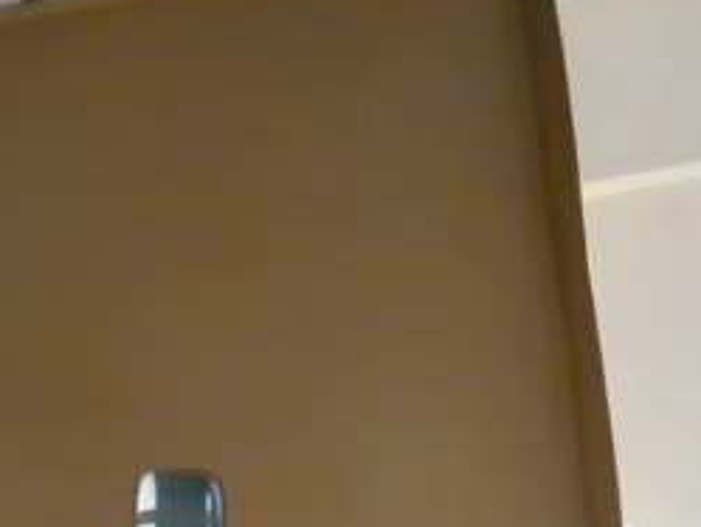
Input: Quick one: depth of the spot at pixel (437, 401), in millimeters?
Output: 970 mm
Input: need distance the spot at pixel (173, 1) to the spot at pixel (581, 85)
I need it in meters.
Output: 1.692 m
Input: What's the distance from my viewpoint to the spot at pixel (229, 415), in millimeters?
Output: 927 mm
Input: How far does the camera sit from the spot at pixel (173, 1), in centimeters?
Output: 88.4 cm
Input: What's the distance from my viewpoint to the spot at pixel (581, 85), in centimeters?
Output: 240.8 cm
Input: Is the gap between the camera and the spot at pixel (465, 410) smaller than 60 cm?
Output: No
